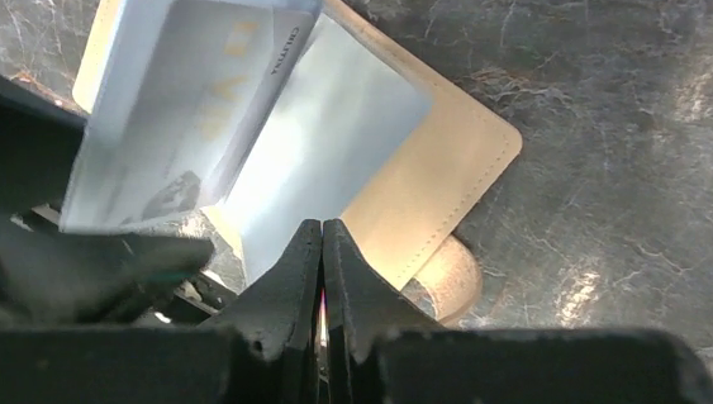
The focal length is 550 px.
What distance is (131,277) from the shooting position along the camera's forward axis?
0.118m

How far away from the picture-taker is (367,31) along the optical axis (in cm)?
16.9

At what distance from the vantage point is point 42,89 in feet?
0.804

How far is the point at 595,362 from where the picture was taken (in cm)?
3.4

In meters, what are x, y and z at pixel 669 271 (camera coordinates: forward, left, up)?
(0.157, -0.086, -0.019)

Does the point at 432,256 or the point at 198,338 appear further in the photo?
the point at 432,256

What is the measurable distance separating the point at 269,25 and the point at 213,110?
31 mm

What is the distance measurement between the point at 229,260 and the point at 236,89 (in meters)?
0.087

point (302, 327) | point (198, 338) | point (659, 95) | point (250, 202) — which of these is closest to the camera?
point (198, 338)

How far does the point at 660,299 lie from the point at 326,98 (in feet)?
0.383

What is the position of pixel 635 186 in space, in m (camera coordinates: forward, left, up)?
(0.153, -0.076, 0.004)

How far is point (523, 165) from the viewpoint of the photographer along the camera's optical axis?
0.536ft

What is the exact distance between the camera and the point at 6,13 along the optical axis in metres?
0.239

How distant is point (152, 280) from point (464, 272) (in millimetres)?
98

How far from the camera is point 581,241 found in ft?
0.538

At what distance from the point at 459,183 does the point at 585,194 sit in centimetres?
3.6

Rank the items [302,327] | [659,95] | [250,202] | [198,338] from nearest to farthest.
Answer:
[198,338] < [302,327] < [659,95] < [250,202]

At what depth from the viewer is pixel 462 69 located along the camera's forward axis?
0.530 ft

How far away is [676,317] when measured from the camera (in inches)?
6.30

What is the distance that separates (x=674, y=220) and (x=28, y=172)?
0.174m

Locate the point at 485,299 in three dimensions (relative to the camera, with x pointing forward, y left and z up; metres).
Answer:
(0.183, -0.042, -0.032)

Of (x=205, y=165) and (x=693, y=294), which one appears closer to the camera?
(x=693, y=294)

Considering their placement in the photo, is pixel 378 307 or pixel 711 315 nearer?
pixel 378 307
